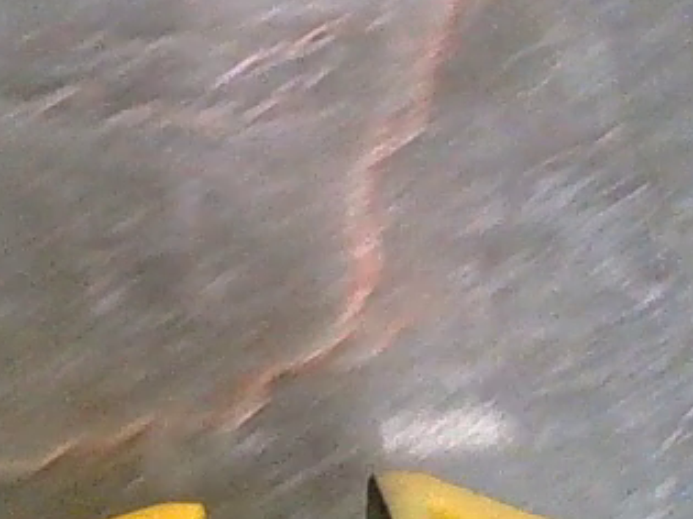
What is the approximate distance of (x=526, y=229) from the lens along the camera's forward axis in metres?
0.10

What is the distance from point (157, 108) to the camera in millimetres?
87

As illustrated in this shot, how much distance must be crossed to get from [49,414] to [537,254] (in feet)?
0.19

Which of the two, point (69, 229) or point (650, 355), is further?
point (650, 355)

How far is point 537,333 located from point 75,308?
0.06m

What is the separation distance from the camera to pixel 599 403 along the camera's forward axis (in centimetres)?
11.3

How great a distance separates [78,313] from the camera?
0.291 feet

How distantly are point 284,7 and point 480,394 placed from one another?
5.1 centimetres

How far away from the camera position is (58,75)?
0.273ft

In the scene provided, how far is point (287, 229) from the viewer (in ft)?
0.31

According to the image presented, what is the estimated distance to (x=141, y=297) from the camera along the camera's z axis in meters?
0.09

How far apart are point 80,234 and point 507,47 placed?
0.05 m

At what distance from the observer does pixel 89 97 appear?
0.09 m

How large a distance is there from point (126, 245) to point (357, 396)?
0.03 meters

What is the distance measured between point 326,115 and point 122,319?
31 millimetres

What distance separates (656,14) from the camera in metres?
0.10

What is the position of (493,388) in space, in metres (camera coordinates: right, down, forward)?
(0.018, 0.015, 0.107)

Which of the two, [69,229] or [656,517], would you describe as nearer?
[69,229]

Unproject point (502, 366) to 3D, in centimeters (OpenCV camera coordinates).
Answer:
(1.9, 1.3, 10.7)

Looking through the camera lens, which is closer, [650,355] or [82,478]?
[82,478]

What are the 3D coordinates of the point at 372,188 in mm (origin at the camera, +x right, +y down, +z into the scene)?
(3, -8, 97)
